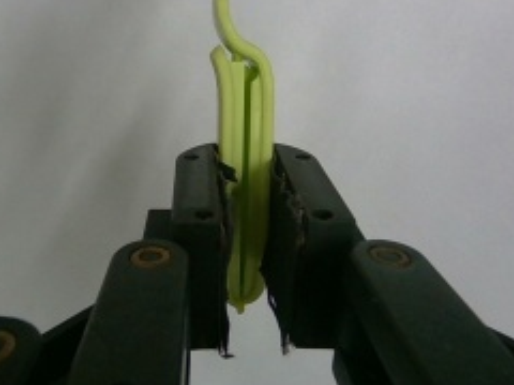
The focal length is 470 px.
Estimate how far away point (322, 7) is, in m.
0.17
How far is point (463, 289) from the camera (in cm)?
17.3
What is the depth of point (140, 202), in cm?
17.1
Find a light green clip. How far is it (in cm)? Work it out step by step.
Position in the image: (245, 78)
Edge pixels: (220, 151), (273, 147)
Span in pixels = √((273 − 220)² + (151 − 147)²) = 53 px
Real span ≈ 1.1 cm
Distance = focal length × real span / span in pixels = 470 × 1.1 / 53 = 9.8 cm
